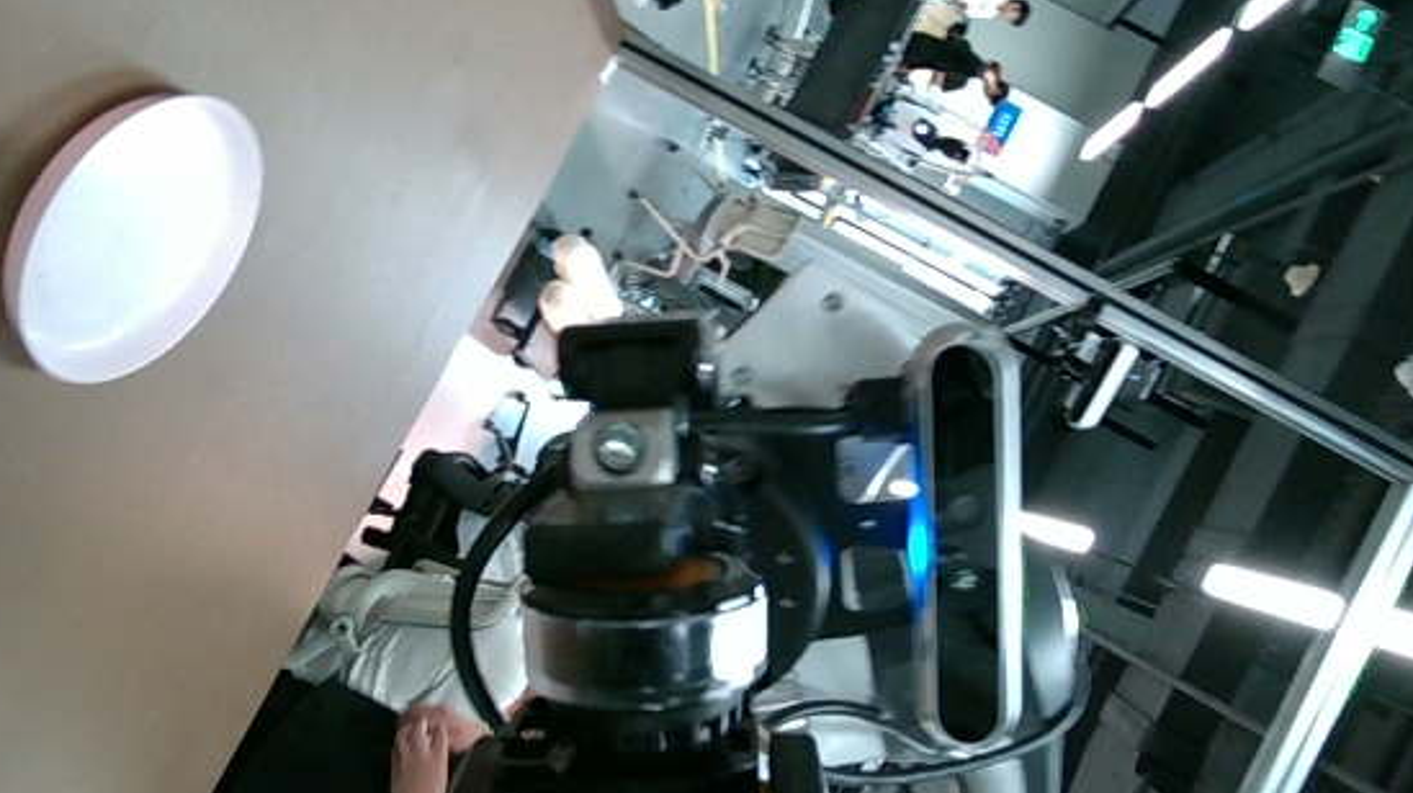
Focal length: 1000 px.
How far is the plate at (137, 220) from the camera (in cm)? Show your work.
True span ≈ 18.1 cm
Edges: (42, 367), (219, 101)
Span in the image = √((219 - 42)² + (367 - 101)²) = 320 px
Distance = focal length × true span / span in the image = 1000 × 18.1 / 320 = 56.6 cm
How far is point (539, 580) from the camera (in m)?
0.151
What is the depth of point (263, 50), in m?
0.622
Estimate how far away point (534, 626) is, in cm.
14.7
